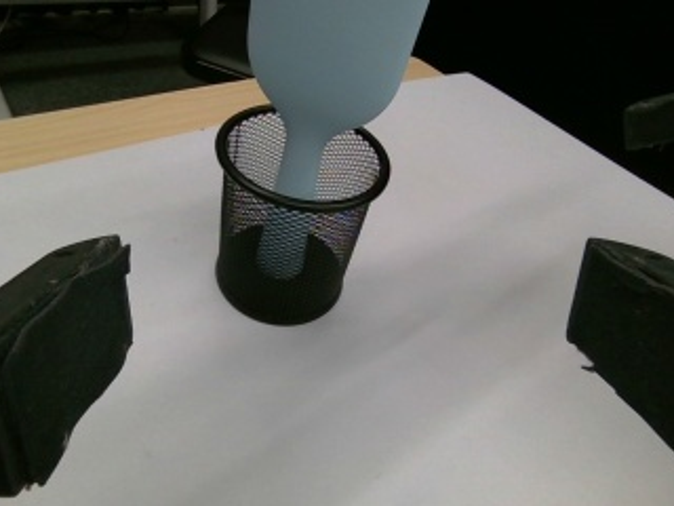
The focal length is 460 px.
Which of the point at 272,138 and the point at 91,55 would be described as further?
the point at 91,55

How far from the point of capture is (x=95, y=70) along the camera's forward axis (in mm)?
1570

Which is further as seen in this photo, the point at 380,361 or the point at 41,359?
the point at 380,361

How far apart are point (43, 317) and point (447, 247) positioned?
323 mm

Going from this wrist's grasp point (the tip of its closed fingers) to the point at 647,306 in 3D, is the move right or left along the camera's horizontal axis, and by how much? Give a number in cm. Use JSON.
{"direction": "right", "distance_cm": 4.5}

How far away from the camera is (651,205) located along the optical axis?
18.91 inches

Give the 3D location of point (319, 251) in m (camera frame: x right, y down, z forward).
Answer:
(-0.009, -0.001, 0.237)

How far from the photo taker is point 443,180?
0.422m

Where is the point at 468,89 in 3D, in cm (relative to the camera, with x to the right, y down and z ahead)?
(16.4, -20.4, 57.7)

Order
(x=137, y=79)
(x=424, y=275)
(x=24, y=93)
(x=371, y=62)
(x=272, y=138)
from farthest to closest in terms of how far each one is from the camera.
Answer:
(x=137, y=79)
(x=24, y=93)
(x=424, y=275)
(x=272, y=138)
(x=371, y=62)

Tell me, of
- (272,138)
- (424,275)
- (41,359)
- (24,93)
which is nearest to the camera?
(41,359)

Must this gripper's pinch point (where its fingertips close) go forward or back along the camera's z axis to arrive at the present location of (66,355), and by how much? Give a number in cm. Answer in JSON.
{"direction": "back", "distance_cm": 4.4}

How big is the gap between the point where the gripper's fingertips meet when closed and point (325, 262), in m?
0.137

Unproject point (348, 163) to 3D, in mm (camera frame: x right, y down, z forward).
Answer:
(7, -53, 270)

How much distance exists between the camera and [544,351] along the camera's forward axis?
1.015ft

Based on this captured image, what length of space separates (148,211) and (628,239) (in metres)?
0.414

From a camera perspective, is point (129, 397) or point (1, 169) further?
point (1, 169)

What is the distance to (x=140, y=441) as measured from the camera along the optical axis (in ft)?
0.696

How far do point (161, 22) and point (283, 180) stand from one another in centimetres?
208.5

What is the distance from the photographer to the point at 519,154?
488 mm

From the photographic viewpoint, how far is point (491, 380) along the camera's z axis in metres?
0.284

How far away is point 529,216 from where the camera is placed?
1.361 ft

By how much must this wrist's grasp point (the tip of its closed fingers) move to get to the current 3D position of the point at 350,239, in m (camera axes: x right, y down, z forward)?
(0.001, -0.009, 0.135)

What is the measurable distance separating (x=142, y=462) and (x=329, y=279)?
131 mm

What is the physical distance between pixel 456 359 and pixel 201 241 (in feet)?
0.600

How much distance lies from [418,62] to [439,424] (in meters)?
0.535

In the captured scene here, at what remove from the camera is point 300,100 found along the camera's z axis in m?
0.204
